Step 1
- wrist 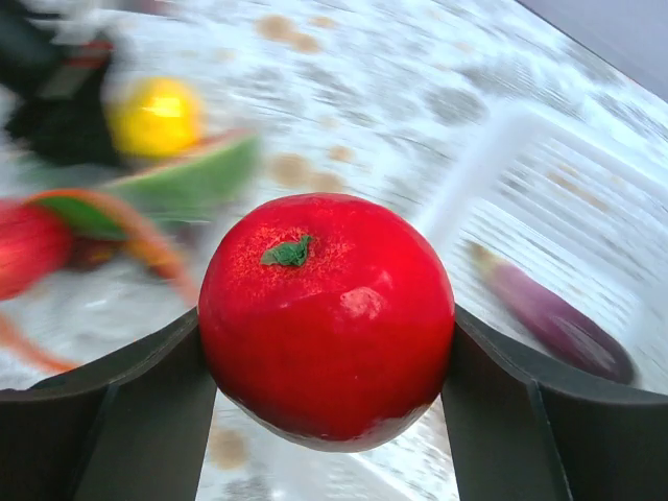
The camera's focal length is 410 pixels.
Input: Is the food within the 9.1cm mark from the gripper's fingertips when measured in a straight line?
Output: yes
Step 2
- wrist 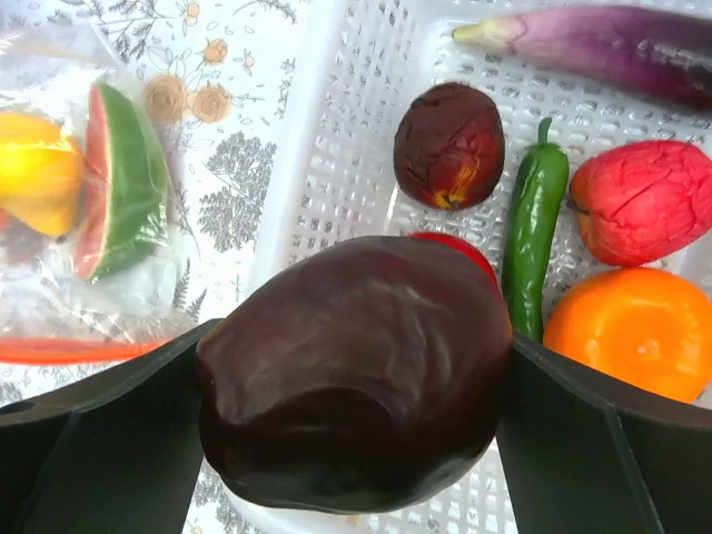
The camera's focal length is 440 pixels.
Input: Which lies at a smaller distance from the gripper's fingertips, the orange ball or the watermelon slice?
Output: the orange ball
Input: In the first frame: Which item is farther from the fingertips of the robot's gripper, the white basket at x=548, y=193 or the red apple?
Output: the white basket
